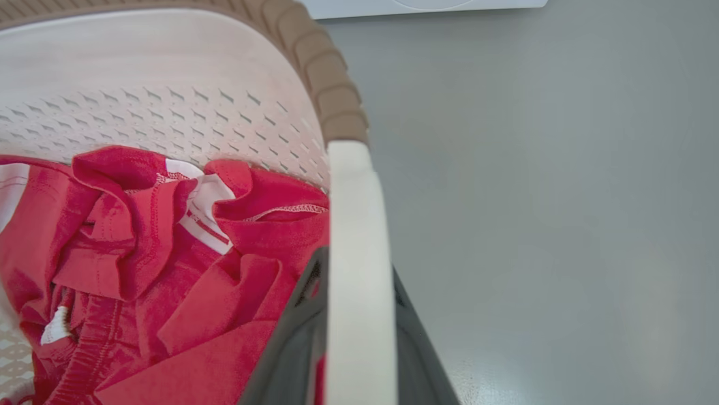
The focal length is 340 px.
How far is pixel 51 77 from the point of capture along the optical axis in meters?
0.143

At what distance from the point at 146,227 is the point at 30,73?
82 mm

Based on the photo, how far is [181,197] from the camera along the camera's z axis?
16.6 cm

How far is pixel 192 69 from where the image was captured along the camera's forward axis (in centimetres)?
13.8

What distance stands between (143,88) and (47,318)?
0.426ft

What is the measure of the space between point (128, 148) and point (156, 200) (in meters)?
0.034

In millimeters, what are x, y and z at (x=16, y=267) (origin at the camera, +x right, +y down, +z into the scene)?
(-179, 33, 162)

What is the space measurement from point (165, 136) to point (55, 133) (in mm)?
59

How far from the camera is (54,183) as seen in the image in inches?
6.50

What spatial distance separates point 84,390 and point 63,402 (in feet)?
0.037

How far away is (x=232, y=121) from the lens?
154 mm

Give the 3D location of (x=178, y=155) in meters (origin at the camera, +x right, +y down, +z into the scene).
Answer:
(-0.094, -0.024, 0.174)

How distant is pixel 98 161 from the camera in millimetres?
167

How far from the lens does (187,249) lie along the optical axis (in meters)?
0.166

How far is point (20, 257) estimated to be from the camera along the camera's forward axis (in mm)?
161

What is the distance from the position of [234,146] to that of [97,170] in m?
0.075

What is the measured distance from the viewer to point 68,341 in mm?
155

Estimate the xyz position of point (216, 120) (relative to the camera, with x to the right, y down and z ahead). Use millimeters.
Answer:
(-66, -38, 156)
